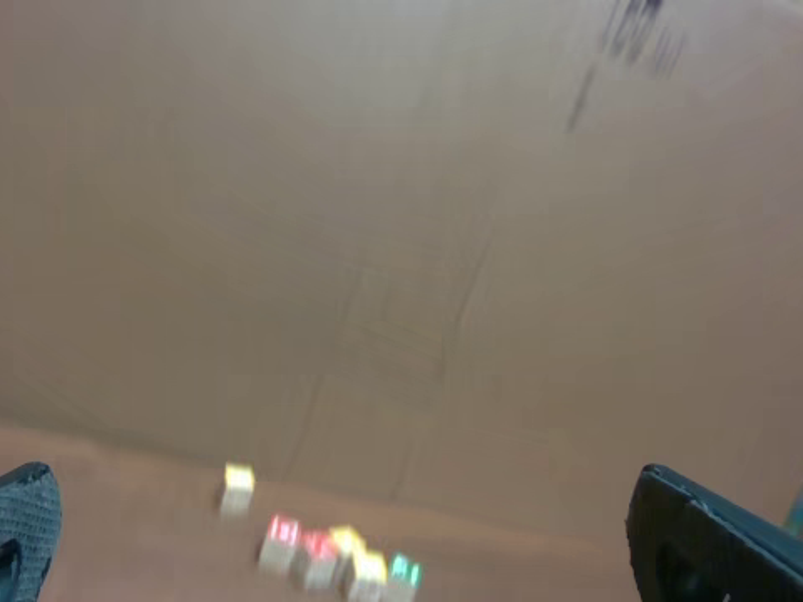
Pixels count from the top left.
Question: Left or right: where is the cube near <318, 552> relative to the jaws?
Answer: left

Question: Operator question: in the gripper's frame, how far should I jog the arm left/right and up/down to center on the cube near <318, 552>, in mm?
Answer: 17 to the left; 344 down

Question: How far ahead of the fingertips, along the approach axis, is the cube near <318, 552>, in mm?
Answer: 267

